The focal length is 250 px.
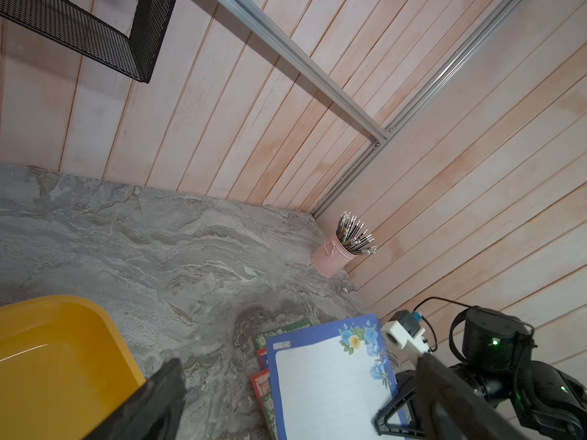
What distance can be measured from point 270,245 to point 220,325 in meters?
0.259

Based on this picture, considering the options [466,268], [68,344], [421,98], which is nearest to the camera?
[68,344]

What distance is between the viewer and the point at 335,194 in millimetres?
916

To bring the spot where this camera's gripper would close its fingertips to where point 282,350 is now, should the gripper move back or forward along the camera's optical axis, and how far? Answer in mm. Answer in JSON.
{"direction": "forward", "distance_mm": 212}

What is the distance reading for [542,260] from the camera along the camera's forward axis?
22.73 inches

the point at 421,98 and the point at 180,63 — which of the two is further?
the point at 421,98

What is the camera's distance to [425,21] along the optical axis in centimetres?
59.0

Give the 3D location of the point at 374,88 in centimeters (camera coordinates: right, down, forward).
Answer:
(22.0, -33.4, 67.2)

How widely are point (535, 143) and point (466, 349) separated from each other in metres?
0.578

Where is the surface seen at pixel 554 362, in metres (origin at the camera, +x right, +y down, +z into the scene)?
(0.618, 0.316, 0.555)

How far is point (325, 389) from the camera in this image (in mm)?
297

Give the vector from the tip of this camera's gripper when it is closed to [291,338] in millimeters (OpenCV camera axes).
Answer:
(-6, 90, 219)

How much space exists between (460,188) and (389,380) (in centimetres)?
59.0

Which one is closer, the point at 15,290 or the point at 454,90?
the point at 15,290

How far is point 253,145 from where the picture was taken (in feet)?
2.013

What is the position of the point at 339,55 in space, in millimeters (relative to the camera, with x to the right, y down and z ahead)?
(105, -344, 557)

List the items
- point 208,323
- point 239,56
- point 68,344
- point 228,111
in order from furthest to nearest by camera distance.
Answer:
point 228,111, point 239,56, point 208,323, point 68,344

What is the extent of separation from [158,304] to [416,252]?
0.701 meters

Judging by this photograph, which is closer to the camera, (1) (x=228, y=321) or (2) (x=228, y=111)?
(1) (x=228, y=321)

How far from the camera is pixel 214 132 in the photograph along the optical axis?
1.773ft

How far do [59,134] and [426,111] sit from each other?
34.79 inches

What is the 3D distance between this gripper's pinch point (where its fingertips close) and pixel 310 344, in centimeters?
24.1

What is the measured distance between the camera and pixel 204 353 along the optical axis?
0.385m

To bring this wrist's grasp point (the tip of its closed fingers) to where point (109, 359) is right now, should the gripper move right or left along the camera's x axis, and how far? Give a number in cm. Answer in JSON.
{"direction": "left", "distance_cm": 20.5}

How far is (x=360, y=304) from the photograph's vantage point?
748mm

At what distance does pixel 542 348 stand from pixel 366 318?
1.867ft

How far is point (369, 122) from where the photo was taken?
2.375ft
